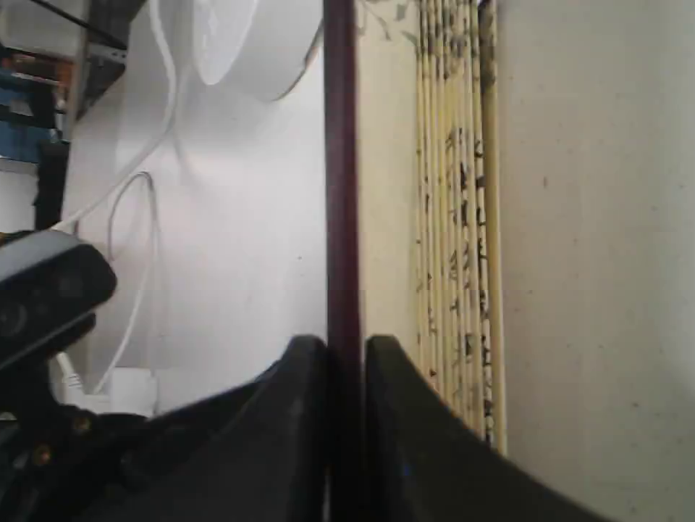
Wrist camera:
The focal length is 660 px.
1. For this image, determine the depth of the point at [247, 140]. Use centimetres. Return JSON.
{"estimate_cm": 35.8}
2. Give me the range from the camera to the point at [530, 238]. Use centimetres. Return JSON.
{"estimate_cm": 14.8}
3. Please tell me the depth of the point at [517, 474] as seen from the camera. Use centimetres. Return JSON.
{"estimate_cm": 7.2}
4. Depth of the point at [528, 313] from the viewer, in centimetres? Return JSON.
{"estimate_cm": 14.9}
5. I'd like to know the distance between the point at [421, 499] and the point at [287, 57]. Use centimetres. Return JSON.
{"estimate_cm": 25.2}
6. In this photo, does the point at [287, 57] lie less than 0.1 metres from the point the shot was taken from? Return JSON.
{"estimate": false}
